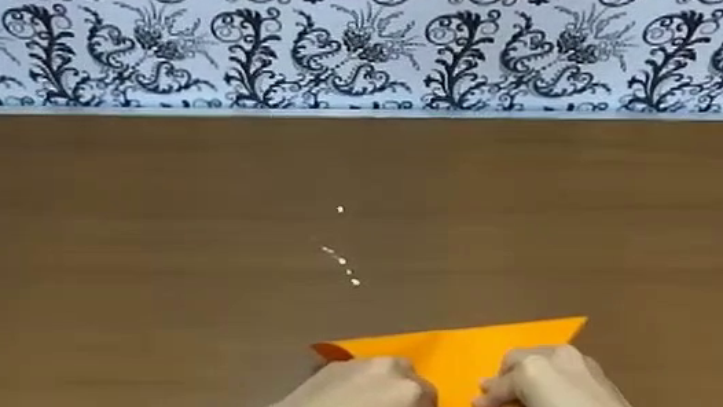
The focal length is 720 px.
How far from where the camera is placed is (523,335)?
0.650 m

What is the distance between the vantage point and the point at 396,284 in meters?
0.698

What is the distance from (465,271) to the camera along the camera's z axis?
70.8 cm

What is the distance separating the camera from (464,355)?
629 millimetres

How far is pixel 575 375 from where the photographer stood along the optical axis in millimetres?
508

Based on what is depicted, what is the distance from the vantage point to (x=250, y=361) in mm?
649

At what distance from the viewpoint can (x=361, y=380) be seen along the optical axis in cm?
50.1

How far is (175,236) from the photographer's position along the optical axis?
2.434 feet
